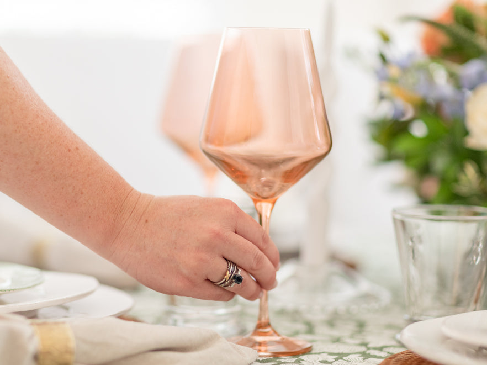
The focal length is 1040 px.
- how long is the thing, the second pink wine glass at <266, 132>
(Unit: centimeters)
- 24.6 cm.
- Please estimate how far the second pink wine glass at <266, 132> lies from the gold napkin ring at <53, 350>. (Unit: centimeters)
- 23.3 cm.
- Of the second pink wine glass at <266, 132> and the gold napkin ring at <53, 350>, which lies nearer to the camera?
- The gold napkin ring.
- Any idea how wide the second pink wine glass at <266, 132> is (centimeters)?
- 9.7 cm.
